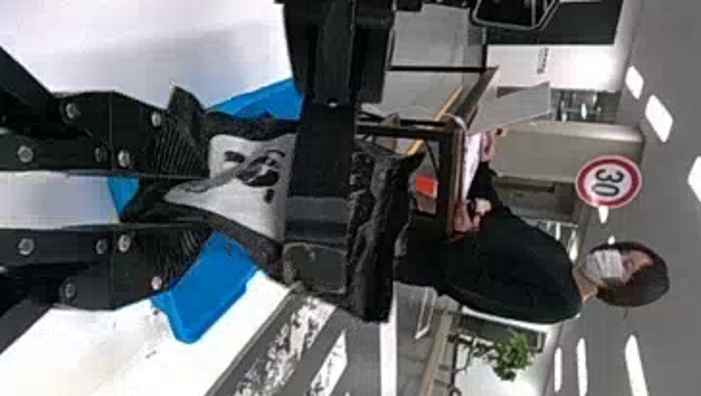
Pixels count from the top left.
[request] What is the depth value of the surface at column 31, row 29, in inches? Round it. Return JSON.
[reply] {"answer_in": 13}
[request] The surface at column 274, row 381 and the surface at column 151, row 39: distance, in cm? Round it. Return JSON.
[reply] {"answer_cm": 235}
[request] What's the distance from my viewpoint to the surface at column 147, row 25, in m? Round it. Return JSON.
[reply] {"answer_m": 0.43}
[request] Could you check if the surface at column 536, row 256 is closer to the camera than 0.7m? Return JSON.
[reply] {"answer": false}
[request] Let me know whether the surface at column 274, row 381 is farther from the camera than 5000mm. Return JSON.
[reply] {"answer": false}
